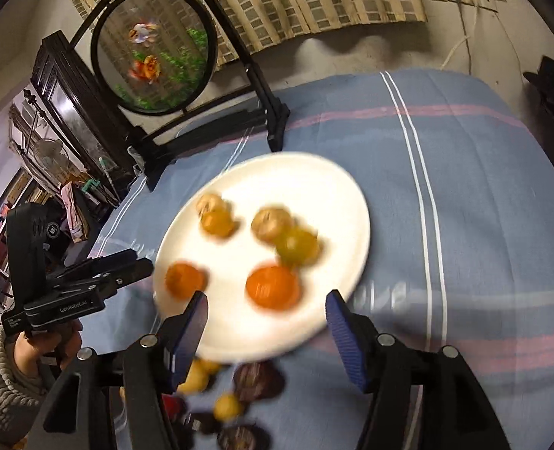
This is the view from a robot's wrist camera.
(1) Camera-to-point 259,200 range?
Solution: 0.308m
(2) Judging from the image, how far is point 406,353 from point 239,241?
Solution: 0.236m
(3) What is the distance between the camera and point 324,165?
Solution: 0.262m
